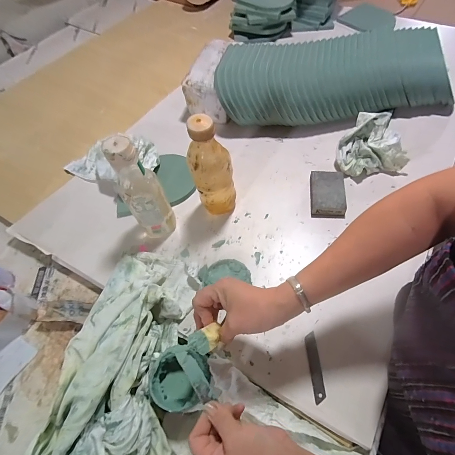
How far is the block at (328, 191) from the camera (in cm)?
57.6
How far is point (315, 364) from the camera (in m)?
0.420
